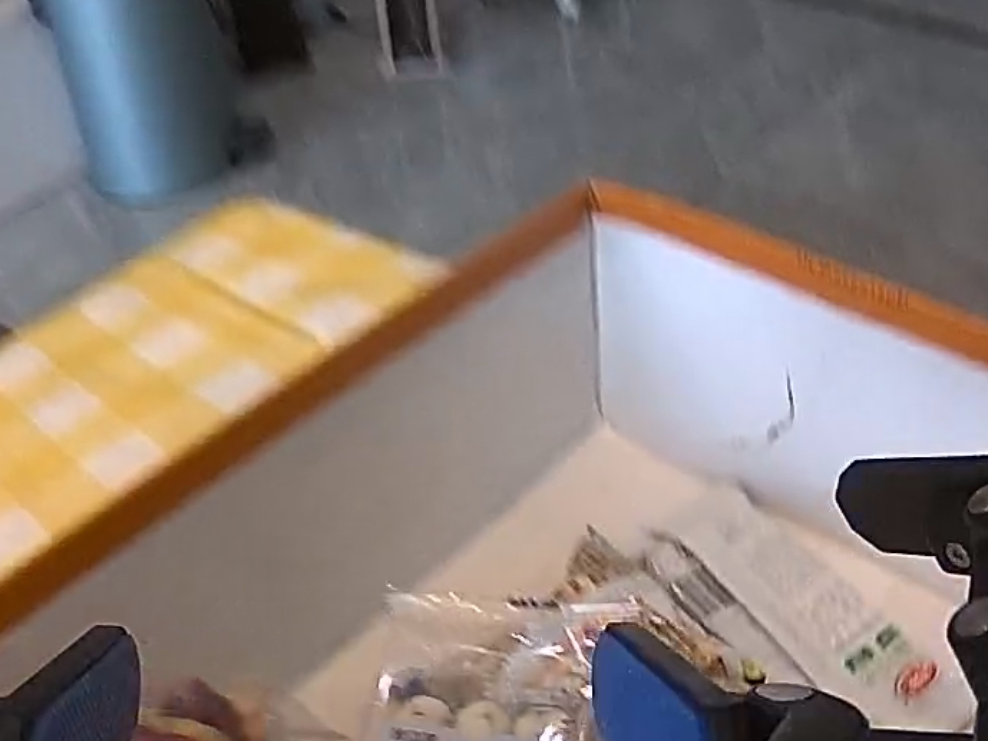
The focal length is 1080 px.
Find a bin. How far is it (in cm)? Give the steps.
Position in the image: (136, 66)
Edge pixels: (65, 77), (225, 27)
Apparent span = √((225 - 65)² + (77 - 27)²) = 168 px
Physical span ≈ 23.9 cm
Distance from the camera = focal length · physical span / apparent span = 1080 · 23.9 / 168 = 153.6 cm
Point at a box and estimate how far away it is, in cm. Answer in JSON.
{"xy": [660, 353], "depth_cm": 37.7}
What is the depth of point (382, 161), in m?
1.535
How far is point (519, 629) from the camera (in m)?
0.268
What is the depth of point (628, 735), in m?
0.121
